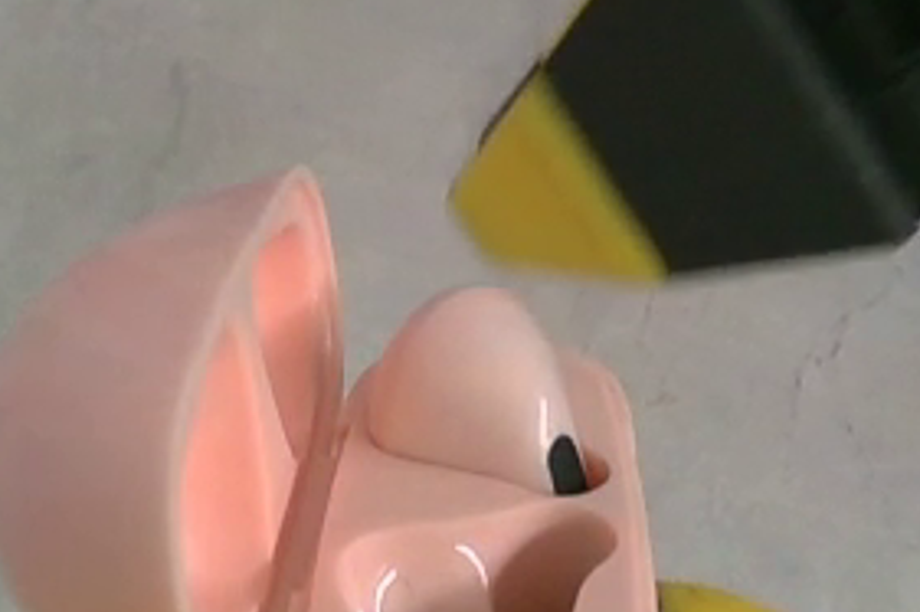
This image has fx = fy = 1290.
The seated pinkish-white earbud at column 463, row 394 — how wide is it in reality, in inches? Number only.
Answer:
0.5
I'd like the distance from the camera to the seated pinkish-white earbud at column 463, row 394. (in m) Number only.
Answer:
0.080
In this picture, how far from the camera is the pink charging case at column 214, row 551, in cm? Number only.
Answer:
6.3
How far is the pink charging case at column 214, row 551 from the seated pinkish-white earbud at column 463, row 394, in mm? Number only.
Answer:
21
